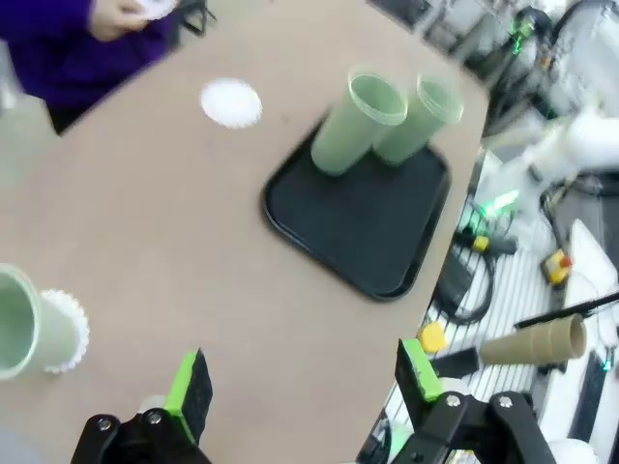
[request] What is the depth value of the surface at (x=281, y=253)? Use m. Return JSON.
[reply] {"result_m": 0.466}
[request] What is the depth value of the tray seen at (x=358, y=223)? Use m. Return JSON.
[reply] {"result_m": 0.522}
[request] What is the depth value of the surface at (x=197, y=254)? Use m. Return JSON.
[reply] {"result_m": 0.425}
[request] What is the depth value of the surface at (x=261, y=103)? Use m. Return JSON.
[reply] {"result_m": 0.545}
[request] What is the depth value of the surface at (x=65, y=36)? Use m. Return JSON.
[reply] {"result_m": 0.408}
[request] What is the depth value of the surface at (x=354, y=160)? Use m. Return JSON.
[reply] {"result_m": 0.499}
